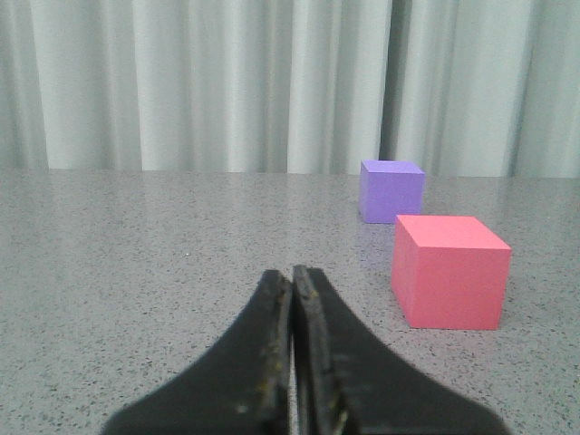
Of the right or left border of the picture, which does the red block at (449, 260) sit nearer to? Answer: right
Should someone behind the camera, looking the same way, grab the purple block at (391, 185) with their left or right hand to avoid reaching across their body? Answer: right
